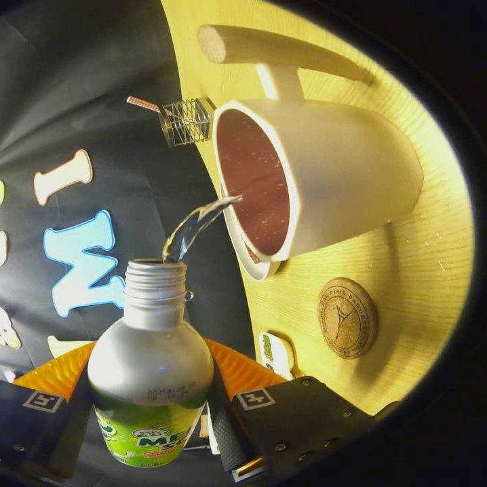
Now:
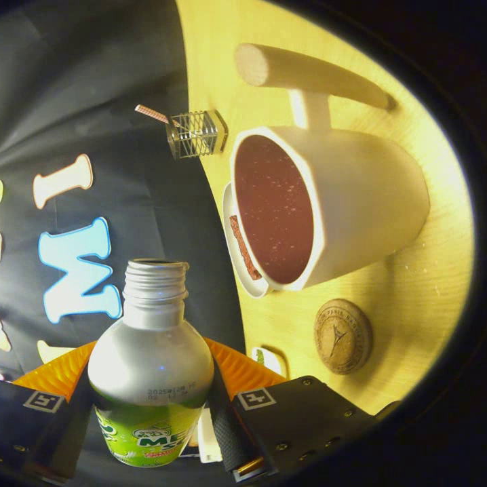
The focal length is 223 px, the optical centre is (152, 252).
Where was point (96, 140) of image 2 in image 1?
[93, 134]
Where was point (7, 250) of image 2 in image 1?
[13, 248]
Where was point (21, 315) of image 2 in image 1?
[30, 311]
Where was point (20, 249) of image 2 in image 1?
[25, 246]
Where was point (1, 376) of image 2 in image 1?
[11, 374]
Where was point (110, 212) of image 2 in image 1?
[112, 205]
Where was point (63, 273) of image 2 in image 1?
[69, 267]
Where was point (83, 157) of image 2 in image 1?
[81, 152]
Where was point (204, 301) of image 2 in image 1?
[210, 287]
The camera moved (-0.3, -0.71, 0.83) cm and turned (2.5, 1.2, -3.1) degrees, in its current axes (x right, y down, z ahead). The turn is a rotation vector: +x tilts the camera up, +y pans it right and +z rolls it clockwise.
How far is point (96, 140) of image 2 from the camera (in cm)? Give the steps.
Same point in image 1: (93, 134)
Lens distortion: too large to triangulate
Estimated depth ≈ 75.7 cm
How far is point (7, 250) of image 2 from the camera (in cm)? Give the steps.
Same point in image 1: (13, 248)
Lens distortion: too large to triangulate
Estimated depth ≈ 78.1 cm
